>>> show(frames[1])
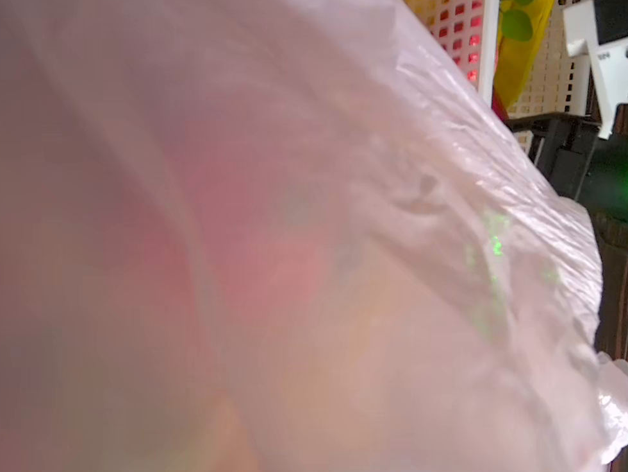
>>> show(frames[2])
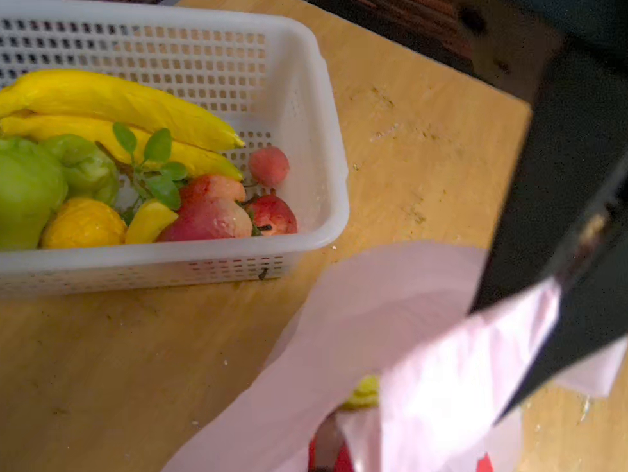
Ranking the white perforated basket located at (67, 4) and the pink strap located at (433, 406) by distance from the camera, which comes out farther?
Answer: the white perforated basket
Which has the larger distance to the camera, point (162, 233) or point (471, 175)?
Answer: point (471, 175)
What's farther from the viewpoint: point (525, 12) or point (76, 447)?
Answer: point (76, 447)
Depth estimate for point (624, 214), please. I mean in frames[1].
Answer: approx. 28.1 centimetres
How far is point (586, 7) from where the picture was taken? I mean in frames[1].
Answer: approx. 27.6 centimetres
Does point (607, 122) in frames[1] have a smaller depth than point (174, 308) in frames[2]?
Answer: yep
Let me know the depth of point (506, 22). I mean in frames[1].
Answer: approx. 39.5 centimetres
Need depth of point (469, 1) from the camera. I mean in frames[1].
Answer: approx. 27.5 centimetres
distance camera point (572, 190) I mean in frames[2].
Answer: approx. 7.0 centimetres
